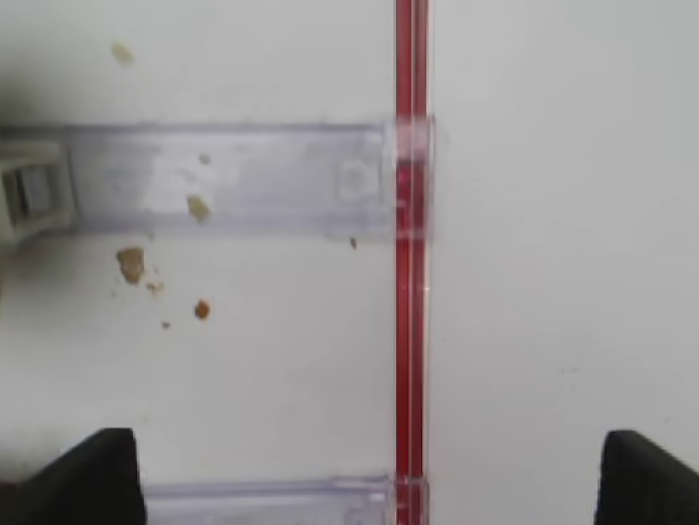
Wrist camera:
How far ahead of the fingertips, along the gripper's axis, is the red strip near [409, 262], in centimeters?
12.0 centimetres.
Is the red strip near [409, 262] left or right of the gripper, and by how much, in centimeters?
Right: 1.4 centimetres.
